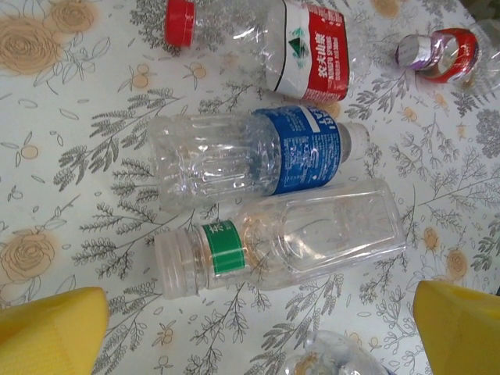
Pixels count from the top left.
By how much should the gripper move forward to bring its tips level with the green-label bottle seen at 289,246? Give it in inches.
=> ~3.0 in
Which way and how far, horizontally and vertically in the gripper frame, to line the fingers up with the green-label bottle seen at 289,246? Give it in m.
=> 0.020 m to the right / 0.038 m down
